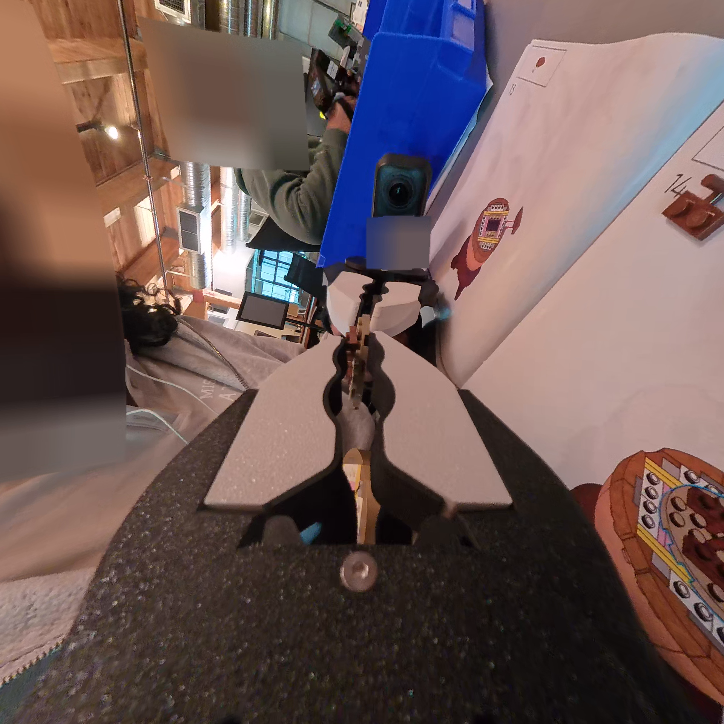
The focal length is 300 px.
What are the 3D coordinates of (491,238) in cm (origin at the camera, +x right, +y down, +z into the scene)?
(8.8, -8.4, 20.7)

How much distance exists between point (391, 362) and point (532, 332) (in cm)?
9.2

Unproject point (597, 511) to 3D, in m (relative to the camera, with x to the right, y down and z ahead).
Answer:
(0.082, 0.053, 0.106)

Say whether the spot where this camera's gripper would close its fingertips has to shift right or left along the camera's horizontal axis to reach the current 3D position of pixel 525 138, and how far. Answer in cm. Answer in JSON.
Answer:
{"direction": "right", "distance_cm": 10.9}

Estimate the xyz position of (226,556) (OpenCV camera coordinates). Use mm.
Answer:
(-24, 35, 54)

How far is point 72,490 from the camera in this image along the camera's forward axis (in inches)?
9.39

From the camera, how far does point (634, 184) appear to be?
120mm

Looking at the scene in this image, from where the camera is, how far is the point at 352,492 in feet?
0.554

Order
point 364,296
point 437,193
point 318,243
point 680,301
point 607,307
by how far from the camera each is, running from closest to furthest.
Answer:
point 680,301 < point 607,307 < point 364,296 < point 437,193 < point 318,243

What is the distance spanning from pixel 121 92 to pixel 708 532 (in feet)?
17.797

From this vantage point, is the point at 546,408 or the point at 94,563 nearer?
the point at 546,408

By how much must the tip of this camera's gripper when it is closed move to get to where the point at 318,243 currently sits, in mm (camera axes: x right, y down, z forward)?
(-140, -377, 851)

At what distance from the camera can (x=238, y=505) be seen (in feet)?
0.206

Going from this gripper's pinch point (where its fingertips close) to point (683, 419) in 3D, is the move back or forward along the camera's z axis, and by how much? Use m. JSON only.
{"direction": "back", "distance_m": 0.054}

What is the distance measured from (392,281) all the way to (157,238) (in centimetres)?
514.1

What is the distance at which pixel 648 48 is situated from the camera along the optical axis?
11.5 centimetres

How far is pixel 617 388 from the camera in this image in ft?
0.359

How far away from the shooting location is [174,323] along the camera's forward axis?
0.319 m

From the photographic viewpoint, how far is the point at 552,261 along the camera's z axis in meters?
0.148

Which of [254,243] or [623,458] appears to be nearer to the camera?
[623,458]

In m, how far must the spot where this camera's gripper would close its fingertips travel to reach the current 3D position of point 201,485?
0.092

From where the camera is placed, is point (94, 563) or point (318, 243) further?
point (318, 243)

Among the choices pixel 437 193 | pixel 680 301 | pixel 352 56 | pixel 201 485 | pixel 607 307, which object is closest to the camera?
pixel 201 485

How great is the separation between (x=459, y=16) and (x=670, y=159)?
10.20 inches

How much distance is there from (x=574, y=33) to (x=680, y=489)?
0.249m

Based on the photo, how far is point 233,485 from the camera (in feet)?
0.219

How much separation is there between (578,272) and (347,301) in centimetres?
11.5
